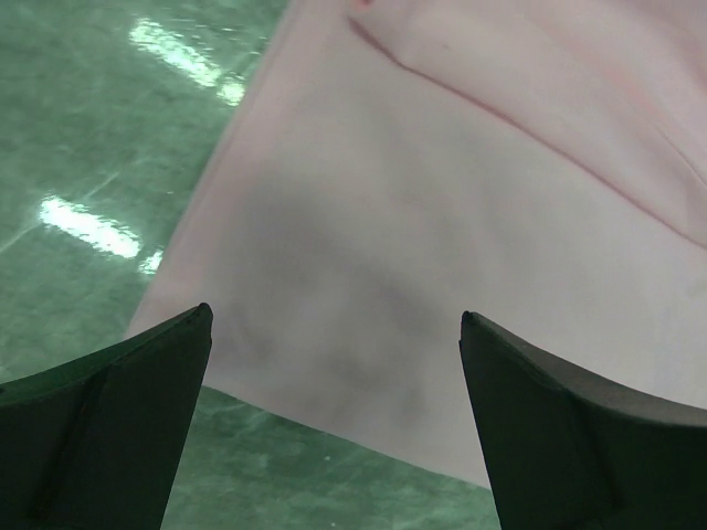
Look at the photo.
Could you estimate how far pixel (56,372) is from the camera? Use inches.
3.5 in

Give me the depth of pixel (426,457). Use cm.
24.9 cm

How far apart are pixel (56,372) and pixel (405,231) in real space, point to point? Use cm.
15.8 cm

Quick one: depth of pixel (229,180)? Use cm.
18.9 cm

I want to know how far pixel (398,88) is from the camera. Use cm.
19.7 cm

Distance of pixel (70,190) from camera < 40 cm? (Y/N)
Y

